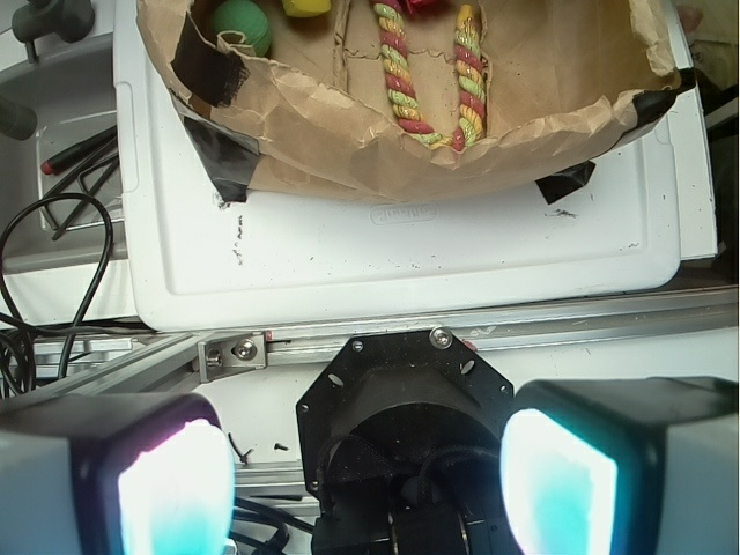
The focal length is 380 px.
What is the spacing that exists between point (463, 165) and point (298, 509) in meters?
0.27

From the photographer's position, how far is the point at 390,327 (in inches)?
11.00

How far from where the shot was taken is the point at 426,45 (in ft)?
0.87

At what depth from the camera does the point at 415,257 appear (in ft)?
0.91

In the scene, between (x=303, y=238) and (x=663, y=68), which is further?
(x=303, y=238)

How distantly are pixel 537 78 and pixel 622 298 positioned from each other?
0.564 ft

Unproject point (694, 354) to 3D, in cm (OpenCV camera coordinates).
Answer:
(26.4, 5.5, 27.0)

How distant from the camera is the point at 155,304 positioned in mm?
284

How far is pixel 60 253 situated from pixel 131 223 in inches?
3.62

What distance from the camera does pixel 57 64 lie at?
12.47 inches

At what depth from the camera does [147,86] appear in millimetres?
282

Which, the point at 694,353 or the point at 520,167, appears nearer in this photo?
the point at 520,167

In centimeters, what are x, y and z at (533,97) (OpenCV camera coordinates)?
(12.8, -13.0, 26.0)

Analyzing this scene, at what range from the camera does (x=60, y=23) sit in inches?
11.37

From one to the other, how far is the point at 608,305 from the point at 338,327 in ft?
0.65

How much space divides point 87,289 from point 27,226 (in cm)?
10.8

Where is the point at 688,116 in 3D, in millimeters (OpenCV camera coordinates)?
(257, -127, 261)

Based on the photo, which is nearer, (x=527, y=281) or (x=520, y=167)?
(x=520, y=167)

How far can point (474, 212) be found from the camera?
27.3 centimetres

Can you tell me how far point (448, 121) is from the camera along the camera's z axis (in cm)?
26.8

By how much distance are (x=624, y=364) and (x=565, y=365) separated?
0.152 ft
